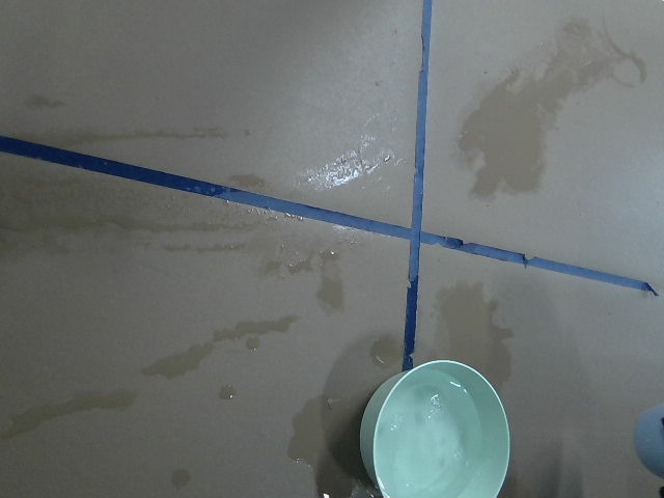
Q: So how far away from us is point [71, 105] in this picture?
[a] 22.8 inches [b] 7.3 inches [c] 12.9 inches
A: c
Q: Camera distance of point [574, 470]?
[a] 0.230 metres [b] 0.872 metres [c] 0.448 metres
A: c
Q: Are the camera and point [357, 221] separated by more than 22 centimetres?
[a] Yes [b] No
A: a
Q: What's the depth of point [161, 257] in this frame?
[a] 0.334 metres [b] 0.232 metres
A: a
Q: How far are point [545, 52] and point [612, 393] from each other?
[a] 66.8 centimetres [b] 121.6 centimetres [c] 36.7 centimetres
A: c
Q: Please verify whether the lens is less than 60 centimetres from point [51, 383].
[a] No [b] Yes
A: b
